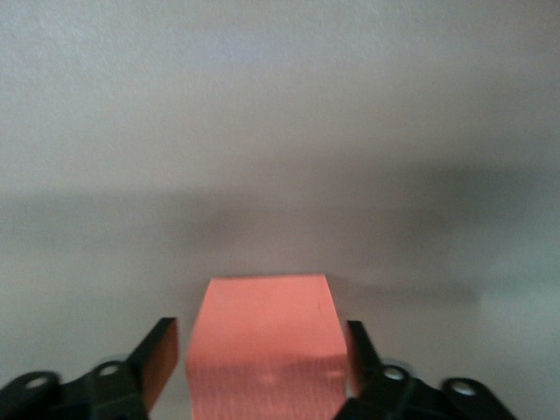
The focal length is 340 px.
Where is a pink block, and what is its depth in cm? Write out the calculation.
Location: (267, 353)
Edges: (189, 347), (345, 347)
Span in the image = 345 - 189 = 156 px
Actual span ≈ 5.9 cm
Distance from the camera = focal length · actual span / span in the image = 340 · 5.9 / 156 = 12.9 cm
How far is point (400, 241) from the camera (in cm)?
18.0
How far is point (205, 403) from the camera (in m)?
0.126
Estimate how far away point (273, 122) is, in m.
0.160
